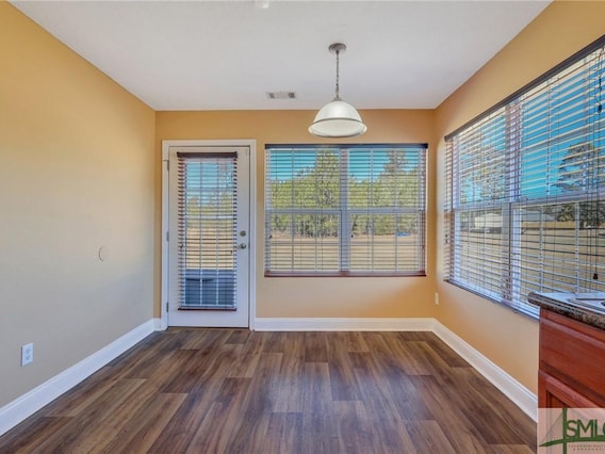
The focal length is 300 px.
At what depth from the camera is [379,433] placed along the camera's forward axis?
1.77 metres

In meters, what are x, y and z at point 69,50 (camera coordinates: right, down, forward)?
(-1.76, -1.34, 2.27)

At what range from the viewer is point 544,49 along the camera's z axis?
1831mm

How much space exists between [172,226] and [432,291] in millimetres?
3125

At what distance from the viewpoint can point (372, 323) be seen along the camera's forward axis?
3.41 meters

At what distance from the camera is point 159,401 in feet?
6.94

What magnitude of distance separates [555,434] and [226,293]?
3.01 meters

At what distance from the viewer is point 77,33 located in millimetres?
2098

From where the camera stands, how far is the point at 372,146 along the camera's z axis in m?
3.42

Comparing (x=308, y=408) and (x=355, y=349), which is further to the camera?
(x=355, y=349)

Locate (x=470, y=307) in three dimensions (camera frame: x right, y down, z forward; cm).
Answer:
(151, 73, 266)

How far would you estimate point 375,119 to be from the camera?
3411mm

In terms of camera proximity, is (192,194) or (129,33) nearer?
(129,33)

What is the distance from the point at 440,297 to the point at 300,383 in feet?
6.11

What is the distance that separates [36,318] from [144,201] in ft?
5.09

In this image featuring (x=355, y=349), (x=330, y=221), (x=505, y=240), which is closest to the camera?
(x=505, y=240)

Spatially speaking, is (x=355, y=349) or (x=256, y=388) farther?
(x=355, y=349)

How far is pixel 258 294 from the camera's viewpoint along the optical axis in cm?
345

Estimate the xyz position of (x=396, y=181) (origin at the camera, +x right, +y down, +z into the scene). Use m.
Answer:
(1.10, -0.53, 3.45)

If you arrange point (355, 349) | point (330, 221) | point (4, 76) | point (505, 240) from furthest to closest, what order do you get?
point (330, 221) > point (355, 349) > point (505, 240) > point (4, 76)

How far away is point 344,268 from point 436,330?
1.23 m

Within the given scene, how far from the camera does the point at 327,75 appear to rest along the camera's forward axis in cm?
259

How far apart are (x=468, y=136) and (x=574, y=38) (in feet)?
3.74
